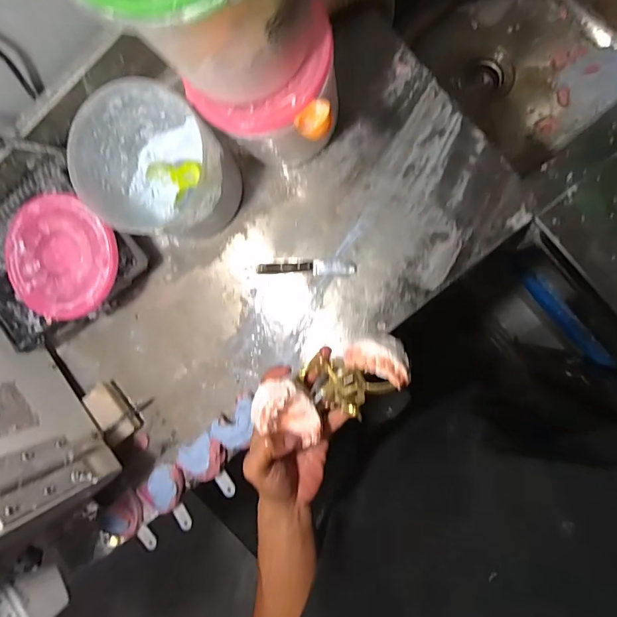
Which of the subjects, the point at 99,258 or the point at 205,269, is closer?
the point at 99,258

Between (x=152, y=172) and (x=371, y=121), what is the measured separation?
30.1 cm

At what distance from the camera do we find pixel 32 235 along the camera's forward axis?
0.512m

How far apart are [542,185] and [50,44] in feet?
2.067

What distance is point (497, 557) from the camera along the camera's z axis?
235 millimetres

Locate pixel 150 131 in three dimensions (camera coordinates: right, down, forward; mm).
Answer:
(-209, -235, 531)

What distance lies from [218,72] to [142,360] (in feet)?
1.412

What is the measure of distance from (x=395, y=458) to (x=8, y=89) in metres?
0.632

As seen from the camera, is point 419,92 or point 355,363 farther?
point 419,92

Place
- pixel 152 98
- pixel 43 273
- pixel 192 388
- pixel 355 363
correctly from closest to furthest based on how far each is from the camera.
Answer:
pixel 355 363
pixel 152 98
pixel 43 273
pixel 192 388

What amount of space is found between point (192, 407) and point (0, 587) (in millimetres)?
287

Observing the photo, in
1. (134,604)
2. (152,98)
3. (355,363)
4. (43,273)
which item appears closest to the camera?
(355,363)

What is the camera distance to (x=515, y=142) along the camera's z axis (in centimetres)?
80.8

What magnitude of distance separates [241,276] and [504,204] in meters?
0.369

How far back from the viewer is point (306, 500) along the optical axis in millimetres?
416

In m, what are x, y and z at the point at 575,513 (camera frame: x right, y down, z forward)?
(0.149, 0.115, 0.224)

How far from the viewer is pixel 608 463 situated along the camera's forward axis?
259mm

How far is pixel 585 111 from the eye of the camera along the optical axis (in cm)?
76.7

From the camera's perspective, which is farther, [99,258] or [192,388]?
[192,388]

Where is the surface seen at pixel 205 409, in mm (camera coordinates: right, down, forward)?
(-153, 150, 597)

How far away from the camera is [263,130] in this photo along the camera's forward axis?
414 millimetres

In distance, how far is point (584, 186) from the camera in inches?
20.01

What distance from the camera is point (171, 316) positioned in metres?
0.611
